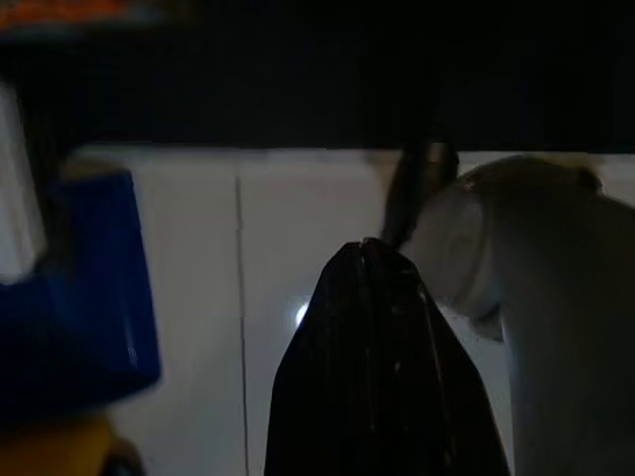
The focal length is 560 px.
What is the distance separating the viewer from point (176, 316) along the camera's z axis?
0.693 m

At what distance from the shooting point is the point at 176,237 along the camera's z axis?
2.207 feet

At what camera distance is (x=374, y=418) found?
0.231 ft

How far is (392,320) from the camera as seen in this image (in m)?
0.082

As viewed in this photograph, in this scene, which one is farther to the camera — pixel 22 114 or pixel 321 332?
pixel 22 114

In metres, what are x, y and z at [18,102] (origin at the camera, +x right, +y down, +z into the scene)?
(-0.311, -0.141, 0.573)

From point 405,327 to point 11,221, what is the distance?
0.591 m

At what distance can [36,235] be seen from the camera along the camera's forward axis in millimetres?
608

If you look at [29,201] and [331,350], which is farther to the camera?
[29,201]

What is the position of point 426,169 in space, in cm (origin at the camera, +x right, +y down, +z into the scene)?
(12.7, -8.1, 63.9)

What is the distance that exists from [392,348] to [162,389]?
0.697 meters

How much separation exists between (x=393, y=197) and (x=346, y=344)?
1.943 feet

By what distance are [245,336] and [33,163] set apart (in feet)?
1.031

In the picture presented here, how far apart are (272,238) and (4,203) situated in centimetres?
28.8

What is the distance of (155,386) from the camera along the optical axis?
719mm

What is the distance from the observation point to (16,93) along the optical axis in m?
0.574

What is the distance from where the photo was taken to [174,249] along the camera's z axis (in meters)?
0.678

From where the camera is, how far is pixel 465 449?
6.8 centimetres

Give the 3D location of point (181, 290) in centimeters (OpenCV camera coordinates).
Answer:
(-16.5, 6.3, 68.5)

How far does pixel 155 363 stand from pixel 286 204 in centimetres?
26.3
